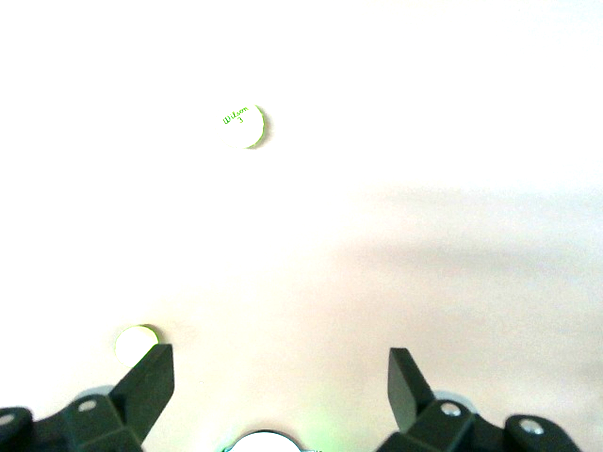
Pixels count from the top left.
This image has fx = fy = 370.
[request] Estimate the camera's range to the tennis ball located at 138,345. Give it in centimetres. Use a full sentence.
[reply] The estimated depth of the tennis ball located at 138,345 from the camera is 61.5 cm.
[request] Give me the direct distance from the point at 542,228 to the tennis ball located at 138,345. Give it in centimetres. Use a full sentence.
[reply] Going straight from the point at 542,228 to the tennis ball located at 138,345 covers 70.7 cm.
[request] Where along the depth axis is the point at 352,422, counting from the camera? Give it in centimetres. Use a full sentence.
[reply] The point at 352,422 sits 69.9 cm from the camera.
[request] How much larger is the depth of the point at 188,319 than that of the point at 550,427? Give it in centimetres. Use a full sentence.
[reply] In this image, the point at 188,319 is behind the point at 550,427 by roughly 56.4 cm.
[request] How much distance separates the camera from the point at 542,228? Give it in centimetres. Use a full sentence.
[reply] The estimated depth of the point at 542,228 from the camera is 60.4 cm.
